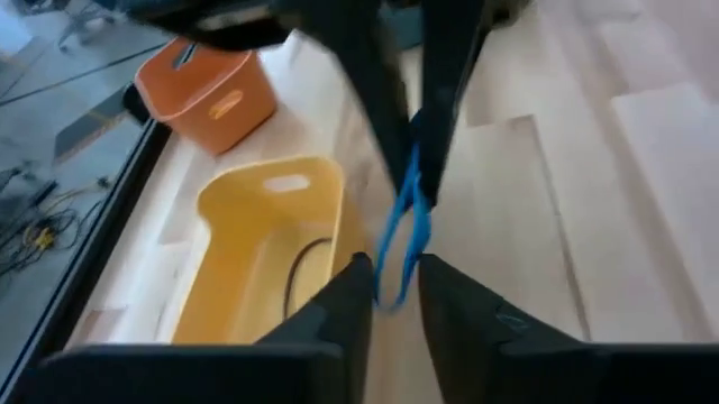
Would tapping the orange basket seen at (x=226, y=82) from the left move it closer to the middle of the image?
Yes.
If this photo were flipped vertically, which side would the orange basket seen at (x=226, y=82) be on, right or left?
Left.
